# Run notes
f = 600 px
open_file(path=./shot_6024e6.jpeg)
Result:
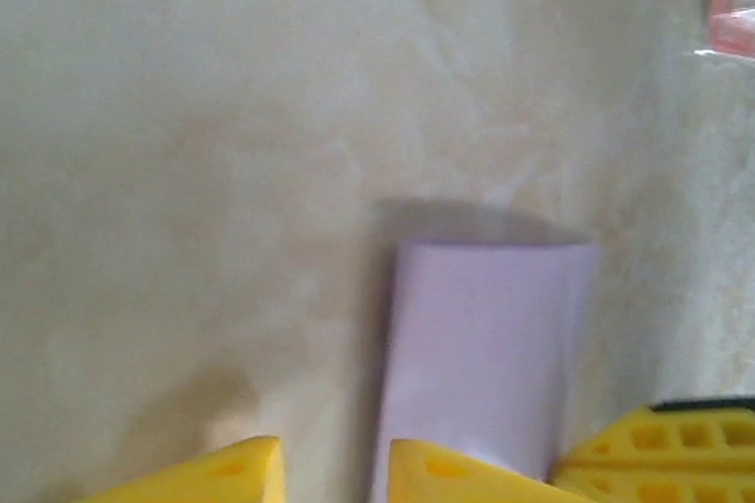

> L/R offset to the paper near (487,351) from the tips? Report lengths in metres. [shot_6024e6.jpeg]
0.038 metres to the right
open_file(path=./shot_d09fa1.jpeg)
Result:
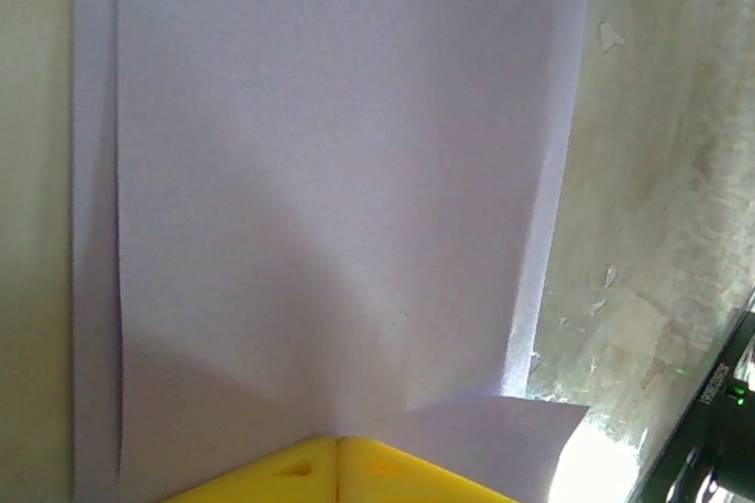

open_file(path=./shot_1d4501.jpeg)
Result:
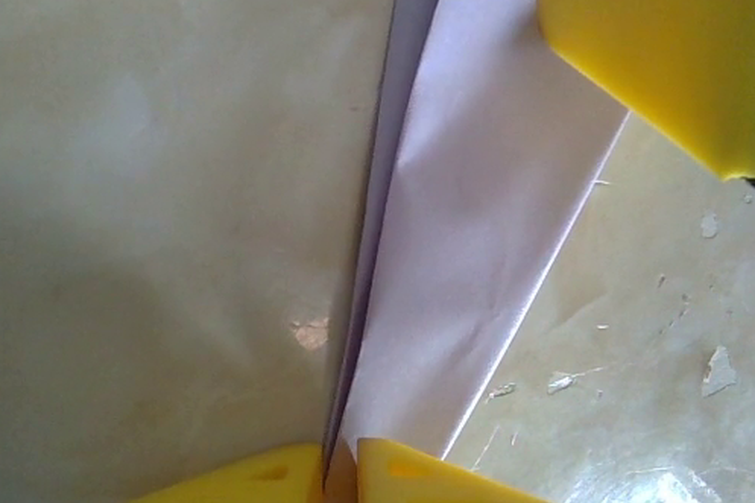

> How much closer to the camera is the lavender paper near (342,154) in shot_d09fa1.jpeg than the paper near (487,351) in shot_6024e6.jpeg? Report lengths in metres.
0.069 metres
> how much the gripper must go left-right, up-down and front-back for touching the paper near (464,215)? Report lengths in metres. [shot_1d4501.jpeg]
0.020 metres to the right, then 0.034 metres up, then 0.021 metres forward
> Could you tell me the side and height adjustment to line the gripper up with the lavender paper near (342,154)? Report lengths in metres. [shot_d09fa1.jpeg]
0.001 metres to the right, then 0.048 metres up
